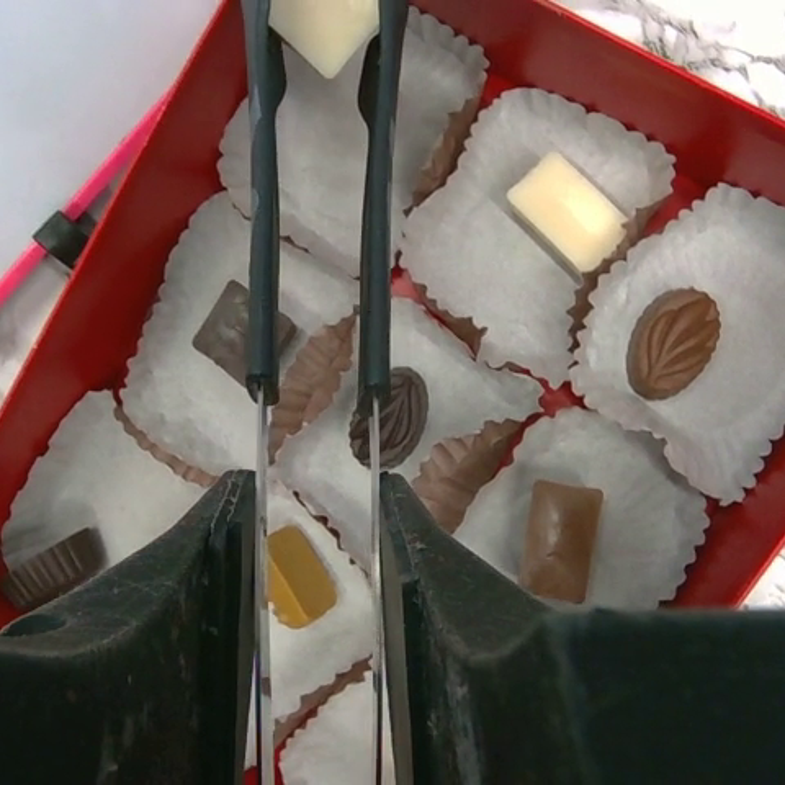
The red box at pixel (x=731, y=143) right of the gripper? yes
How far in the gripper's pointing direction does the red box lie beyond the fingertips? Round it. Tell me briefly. About 0.09m, forward only.
